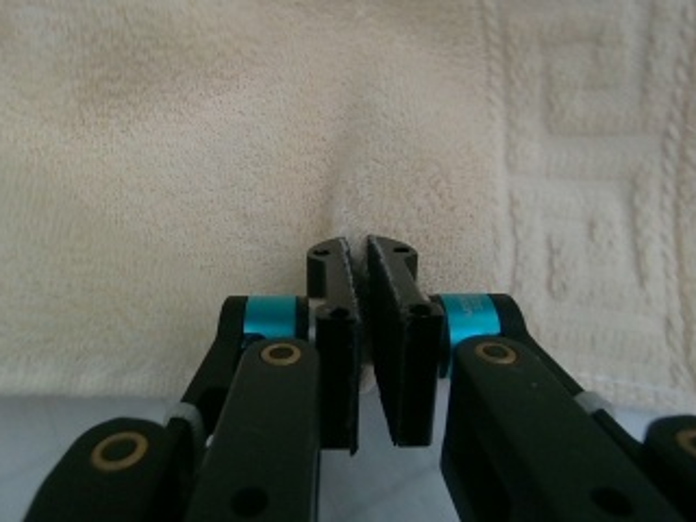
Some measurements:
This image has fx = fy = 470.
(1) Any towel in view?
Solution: Yes
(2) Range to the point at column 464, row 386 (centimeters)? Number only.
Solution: 7
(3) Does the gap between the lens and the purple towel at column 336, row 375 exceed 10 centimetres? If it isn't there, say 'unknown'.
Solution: unknown
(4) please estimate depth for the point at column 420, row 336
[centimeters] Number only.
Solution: 8
